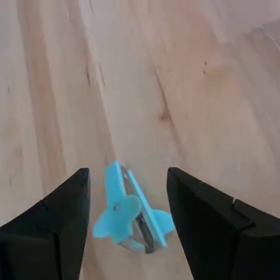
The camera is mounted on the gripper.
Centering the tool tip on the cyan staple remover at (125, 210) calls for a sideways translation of 4 millimeters to the left.
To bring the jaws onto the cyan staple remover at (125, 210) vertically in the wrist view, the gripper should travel 17 millimeters down.
